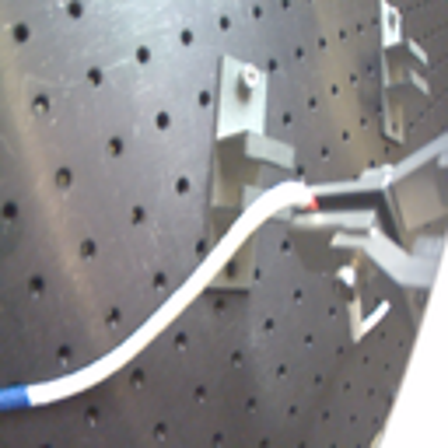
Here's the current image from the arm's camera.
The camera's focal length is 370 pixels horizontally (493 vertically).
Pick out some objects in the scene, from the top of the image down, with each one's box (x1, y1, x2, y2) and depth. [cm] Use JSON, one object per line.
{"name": "metal bracket", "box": [378, 0, 430, 144], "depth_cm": 26.2}
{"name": "metal bracket", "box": [210, 56, 294, 290], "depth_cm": 15.7}

